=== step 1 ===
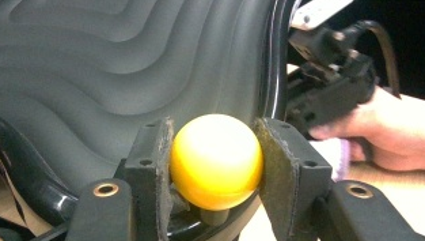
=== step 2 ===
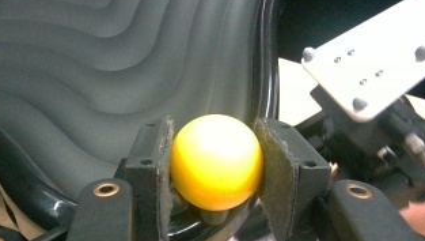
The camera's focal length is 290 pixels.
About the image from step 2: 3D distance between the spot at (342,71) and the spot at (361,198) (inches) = 3.1
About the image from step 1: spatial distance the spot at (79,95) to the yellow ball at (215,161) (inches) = 4.4
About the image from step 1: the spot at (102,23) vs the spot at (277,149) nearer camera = spot at (277,149)
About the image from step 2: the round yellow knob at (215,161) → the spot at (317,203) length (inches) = 1.2
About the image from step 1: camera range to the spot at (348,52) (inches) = 9.2
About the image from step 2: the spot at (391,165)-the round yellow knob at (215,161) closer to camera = round yellow knob at (215,161)
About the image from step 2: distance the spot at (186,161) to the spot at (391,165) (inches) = 4.6
